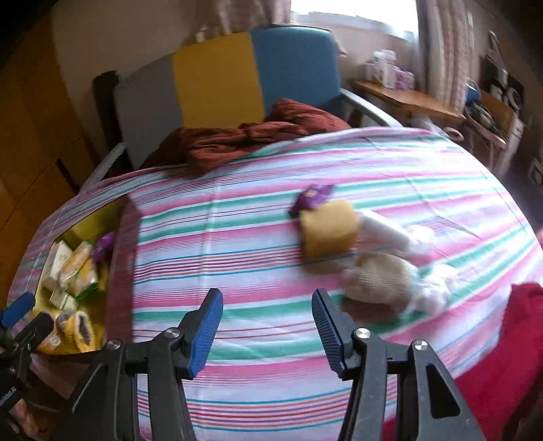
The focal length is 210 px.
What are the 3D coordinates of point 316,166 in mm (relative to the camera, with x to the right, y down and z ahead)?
(93, -133, 369)

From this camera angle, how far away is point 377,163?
359 mm

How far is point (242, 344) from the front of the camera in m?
0.190

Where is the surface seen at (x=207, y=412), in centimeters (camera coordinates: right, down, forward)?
(-5.7, 17.0, 14.3)

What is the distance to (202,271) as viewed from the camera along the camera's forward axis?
0.253 metres

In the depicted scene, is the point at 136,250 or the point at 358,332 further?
the point at 136,250

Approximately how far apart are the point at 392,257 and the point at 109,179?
0.719 m

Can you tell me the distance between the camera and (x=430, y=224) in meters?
0.251

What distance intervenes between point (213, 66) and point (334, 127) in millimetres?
614

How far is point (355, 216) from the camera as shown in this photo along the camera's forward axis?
0.748 feet

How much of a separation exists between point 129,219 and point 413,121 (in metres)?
1.200

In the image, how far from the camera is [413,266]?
18.0cm

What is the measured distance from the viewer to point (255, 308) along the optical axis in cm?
21.5

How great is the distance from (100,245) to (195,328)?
319mm

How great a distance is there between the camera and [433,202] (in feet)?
0.914

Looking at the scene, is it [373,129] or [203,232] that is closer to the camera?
[203,232]

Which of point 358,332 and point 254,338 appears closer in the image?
point 358,332

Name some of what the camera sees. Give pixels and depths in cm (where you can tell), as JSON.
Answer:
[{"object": "striped sheet", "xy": [255, 237], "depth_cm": 27.9}, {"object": "yellow packet", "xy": [329, 232], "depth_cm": 22.8}, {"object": "purple packet", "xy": [312, 197], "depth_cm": 26.4}, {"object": "beige wrapped snack", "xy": [380, 278], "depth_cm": 17.5}, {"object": "white tube", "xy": [384, 231], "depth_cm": 17.6}, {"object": "red cloth", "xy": [509, 356]}]
